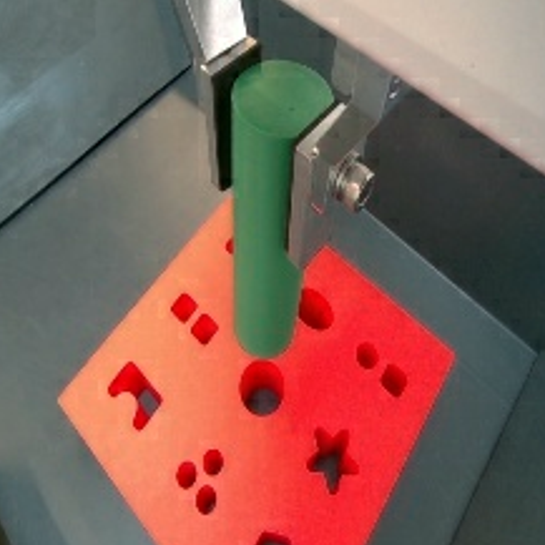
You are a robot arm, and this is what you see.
[request] Along the viewing direction, how far away is the spot at 187,357 (millimeters)? Digits only.
[reply] 319
[request] Need depth of the spot at 124,106 from the camera. In millimeters, please. Digits only.
[reply] 499
[request] Compared with the spot at 33,217, is the spot at 242,365 closer to the camera? Return a boolean.
[reply] True
[request] Figure out whether the spot at 367,290 or the spot at 214,420 is nearer the camera.
[reply] spot at 214,420
[request] The spot at 214,420 and the spot at 187,357: distance (millimeters)? Digits only.
[reply] 47
